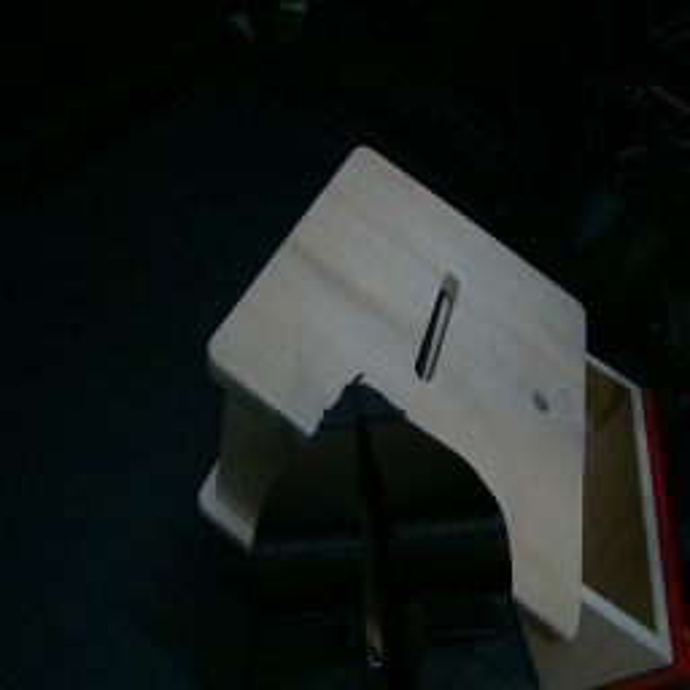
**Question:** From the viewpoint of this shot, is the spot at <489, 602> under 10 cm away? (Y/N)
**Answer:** Y

